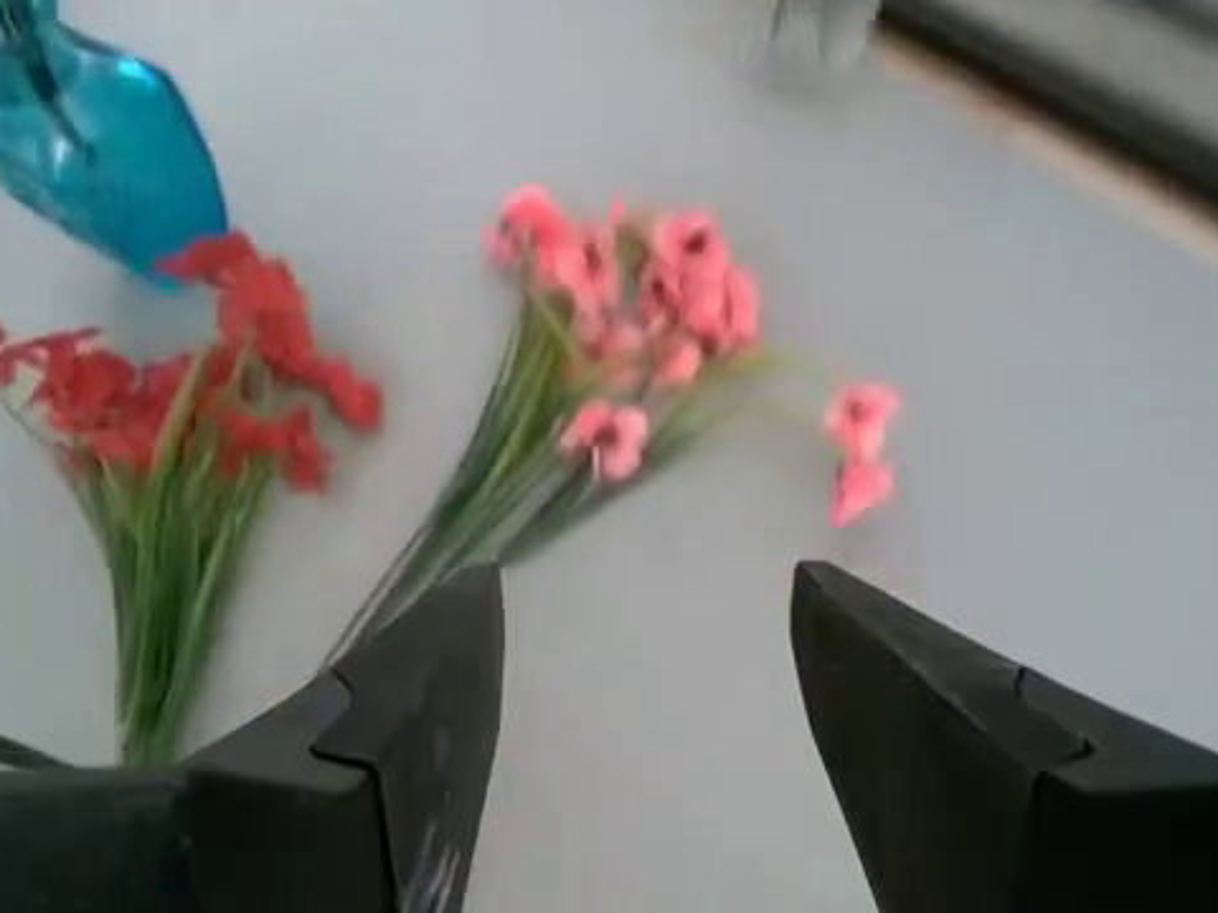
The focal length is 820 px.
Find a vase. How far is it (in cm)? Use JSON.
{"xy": [72, 125], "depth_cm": 30.1}
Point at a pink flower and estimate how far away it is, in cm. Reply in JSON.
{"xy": [607, 429], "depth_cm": 32.1}
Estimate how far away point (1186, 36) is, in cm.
37.8
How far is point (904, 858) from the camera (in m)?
0.076
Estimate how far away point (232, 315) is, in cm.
33.0
